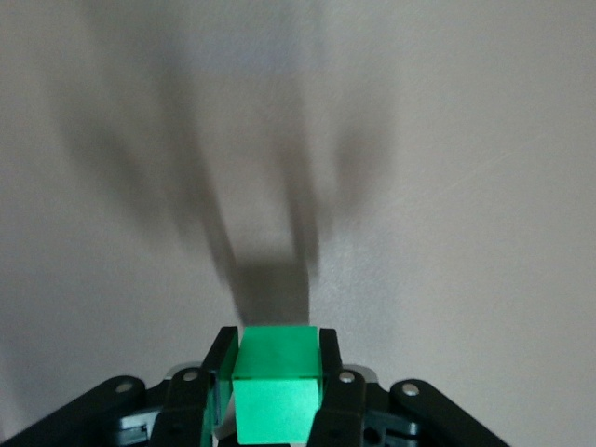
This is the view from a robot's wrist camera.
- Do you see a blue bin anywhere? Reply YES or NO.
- NO
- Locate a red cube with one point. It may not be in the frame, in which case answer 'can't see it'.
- can't see it
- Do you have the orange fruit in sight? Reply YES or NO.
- NO
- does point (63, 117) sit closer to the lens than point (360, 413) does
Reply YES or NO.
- NO
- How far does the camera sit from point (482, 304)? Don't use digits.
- Eighteen centimetres
